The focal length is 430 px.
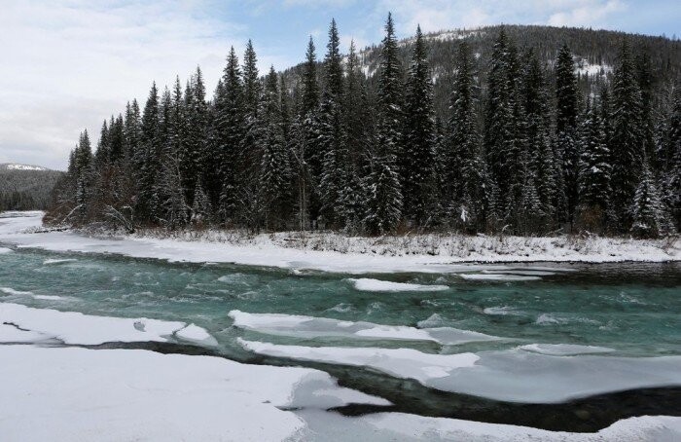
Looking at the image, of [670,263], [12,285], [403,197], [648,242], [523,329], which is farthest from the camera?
[403,197]

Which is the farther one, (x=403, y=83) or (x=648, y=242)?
(x=403, y=83)

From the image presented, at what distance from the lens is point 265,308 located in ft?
39.4

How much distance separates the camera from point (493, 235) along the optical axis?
30.0 meters

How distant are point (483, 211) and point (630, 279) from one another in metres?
18.3

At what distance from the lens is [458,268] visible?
20062 mm

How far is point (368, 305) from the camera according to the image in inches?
490

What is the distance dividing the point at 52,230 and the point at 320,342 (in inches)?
2145

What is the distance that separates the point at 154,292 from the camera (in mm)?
14125

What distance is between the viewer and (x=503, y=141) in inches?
1439

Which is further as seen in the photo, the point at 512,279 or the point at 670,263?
the point at 670,263

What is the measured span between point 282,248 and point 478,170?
1723 cm

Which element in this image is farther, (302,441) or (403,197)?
(403,197)

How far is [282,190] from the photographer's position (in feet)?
120

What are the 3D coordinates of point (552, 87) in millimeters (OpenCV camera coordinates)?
(23033, -14561, 46625)

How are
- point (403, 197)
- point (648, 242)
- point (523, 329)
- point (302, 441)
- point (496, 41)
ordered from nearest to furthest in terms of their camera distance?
point (302, 441) < point (523, 329) < point (648, 242) < point (403, 197) < point (496, 41)

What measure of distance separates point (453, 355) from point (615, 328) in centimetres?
488

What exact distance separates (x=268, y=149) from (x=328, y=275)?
19.4 m

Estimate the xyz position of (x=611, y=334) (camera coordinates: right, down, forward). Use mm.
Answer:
(5925, 2479, 9367)

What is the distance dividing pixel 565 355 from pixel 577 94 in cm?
4131

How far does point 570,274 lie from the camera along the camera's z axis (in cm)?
1875

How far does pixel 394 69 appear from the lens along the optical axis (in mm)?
34438

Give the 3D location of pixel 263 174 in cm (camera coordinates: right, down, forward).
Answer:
(-635, -379, 3516)
